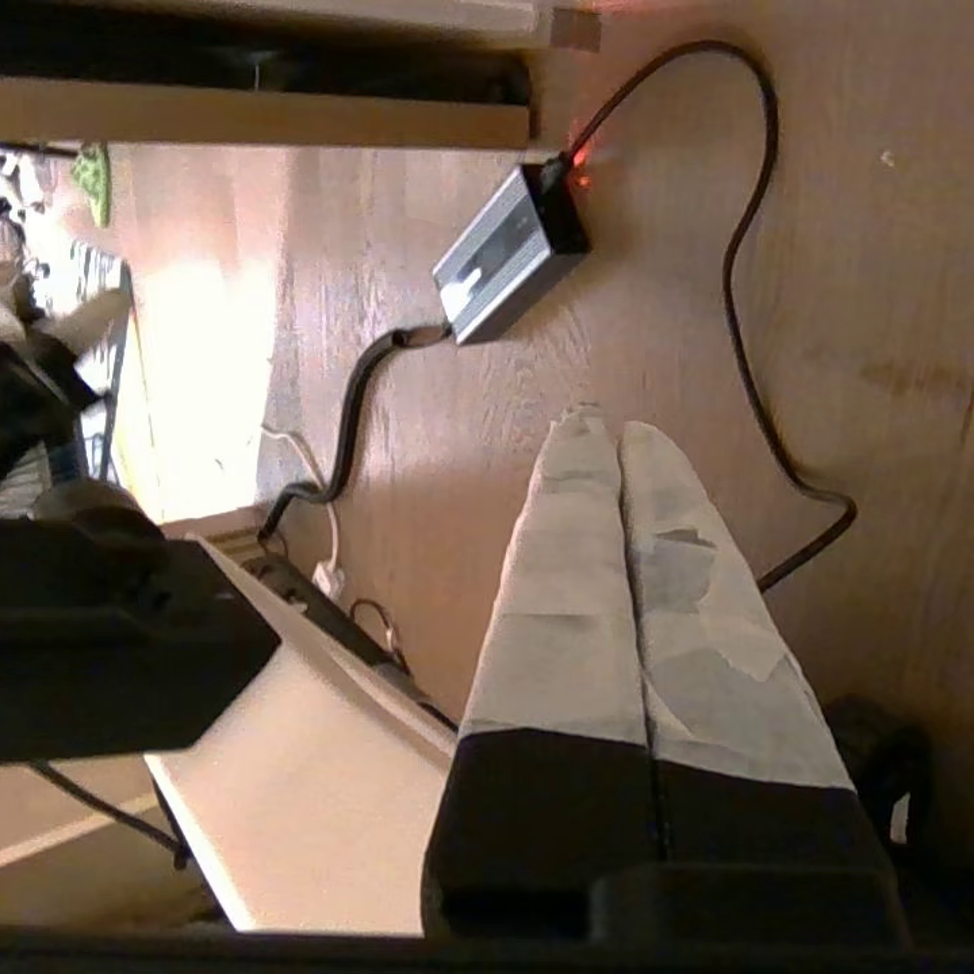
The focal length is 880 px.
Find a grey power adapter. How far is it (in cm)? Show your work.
Pixel: (522, 245)
Endpoints: (476, 215), (550, 289)
Apparent span = sqrt((550 - 476)^2 + (289 - 215)^2) = 105 px
True span: about 11.4 cm
Distance from the camera = focal length * true span / apparent span = 880 * 11.4 / 105 = 95.5 cm
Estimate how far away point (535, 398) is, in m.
0.996
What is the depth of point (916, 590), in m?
0.659
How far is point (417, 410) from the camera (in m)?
1.227
